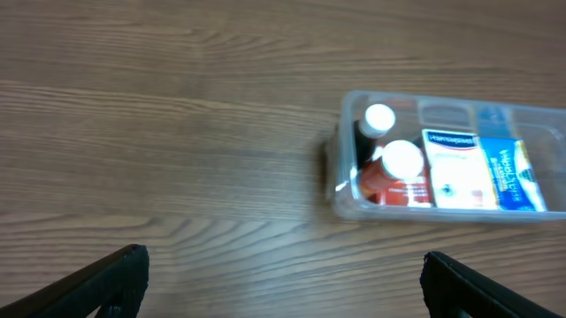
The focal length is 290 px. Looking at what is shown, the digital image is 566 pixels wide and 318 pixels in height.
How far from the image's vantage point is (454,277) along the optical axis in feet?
0.26

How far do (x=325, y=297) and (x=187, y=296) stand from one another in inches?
5.95

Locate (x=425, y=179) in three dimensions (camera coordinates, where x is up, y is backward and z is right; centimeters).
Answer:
(-2.5, -35.5, 17.5)

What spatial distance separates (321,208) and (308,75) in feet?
0.66

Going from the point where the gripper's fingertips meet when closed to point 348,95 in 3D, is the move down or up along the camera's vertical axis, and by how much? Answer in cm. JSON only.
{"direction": "up", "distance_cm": 10.3}

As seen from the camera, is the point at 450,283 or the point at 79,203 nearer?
the point at 450,283

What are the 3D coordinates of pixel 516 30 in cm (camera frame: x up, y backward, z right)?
(25.1, -54.9, 44.9)

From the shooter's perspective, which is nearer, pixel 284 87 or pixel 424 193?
pixel 424 193

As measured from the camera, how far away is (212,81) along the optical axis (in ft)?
1.32

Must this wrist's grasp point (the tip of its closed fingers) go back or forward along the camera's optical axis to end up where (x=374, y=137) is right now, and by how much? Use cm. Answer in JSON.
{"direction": "forward", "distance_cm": 19.5}

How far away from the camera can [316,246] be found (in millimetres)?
343

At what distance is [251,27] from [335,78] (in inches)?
6.04

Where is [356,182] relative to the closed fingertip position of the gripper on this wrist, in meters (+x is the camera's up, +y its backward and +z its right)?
(0.013, -0.175, 0.069)

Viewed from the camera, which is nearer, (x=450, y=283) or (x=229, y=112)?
(x=450, y=283)

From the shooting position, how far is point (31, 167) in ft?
1.06

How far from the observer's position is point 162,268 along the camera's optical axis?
308mm

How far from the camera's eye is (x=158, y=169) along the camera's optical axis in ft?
1.14

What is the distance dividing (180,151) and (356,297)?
27.3cm

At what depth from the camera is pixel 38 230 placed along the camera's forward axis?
30.2 centimetres

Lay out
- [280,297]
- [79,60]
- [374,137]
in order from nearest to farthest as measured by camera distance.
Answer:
[374,137] < [280,297] < [79,60]

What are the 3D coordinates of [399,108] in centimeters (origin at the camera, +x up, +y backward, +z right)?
(6.1, -33.6, 13.5)

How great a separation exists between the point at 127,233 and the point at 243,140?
172mm

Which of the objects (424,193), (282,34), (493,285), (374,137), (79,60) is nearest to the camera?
(493,285)

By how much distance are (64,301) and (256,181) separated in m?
0.30

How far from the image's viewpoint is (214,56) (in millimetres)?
417

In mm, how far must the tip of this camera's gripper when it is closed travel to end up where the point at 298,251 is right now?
254

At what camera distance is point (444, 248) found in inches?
14.49
